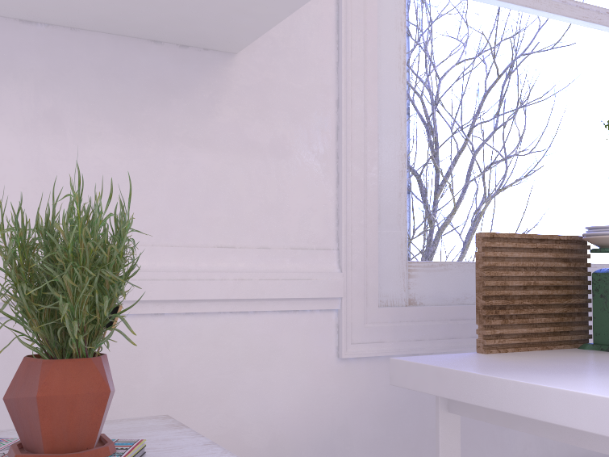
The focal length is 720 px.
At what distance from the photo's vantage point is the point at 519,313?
1419 mm

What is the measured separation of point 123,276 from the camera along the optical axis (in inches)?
33.6

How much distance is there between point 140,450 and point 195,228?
23.7 inches

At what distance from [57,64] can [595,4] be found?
5.57ft

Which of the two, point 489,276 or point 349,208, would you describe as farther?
point 349,208

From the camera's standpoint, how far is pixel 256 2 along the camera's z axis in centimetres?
123

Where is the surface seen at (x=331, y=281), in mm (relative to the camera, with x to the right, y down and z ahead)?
(58, 115, 1560)

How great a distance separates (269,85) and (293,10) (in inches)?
11.7

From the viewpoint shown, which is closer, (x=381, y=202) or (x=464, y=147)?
(x=381, y=202)

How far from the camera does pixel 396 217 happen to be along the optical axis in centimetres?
172

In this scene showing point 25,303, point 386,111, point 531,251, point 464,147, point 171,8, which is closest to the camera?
point 25,303

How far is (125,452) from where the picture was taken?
877 millimetres

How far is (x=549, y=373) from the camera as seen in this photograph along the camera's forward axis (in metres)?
1.10

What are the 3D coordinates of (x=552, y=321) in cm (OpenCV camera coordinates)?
(51, 19, 146)

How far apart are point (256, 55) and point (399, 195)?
1.59 feet

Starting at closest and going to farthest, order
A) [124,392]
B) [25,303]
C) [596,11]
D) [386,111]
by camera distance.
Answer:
1. [25,303]
2. [124,392]
3. [386,111]
4. [596,11]

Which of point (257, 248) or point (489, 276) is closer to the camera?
point (489, 276)

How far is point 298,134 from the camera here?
5.15ft

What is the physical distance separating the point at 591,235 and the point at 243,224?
0.71m

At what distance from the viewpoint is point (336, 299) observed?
1574mm

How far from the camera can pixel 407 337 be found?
166 cm

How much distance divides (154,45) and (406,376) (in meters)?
0.81

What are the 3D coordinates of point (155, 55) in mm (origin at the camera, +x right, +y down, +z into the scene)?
(-297, -344, 1432)
